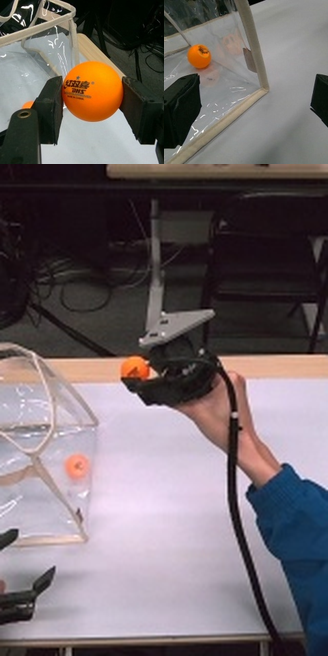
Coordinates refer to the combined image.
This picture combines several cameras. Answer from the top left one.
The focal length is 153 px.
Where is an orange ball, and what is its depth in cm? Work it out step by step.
Position in the image: (92, 91)
Edge pixels: (62, 91), (123, 91)
Size in the image = 123 - 62 = 61 px
True size ≈ 3.6 cm
Distance = focal length * true size / size in the image = 153 * 3.6 / 61 = 9.0 cm
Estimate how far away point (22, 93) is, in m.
0.365
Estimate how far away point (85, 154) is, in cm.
30.5
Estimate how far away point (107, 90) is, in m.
0.085
